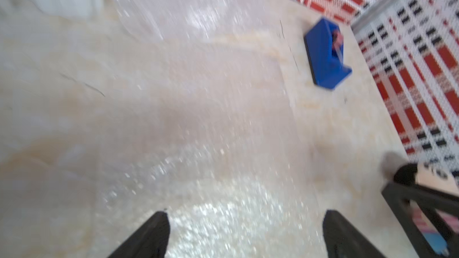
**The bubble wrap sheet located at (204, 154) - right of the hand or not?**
No

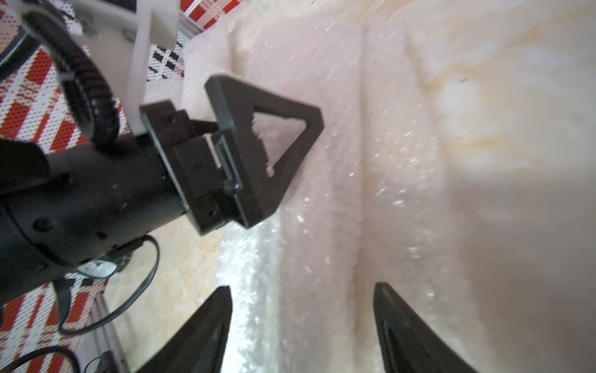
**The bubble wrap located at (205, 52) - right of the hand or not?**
No

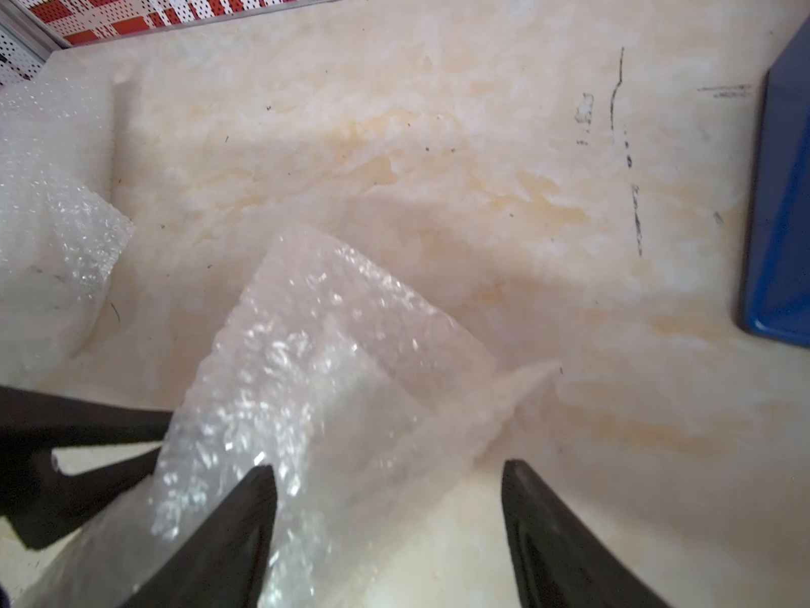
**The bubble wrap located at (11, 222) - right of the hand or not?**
No

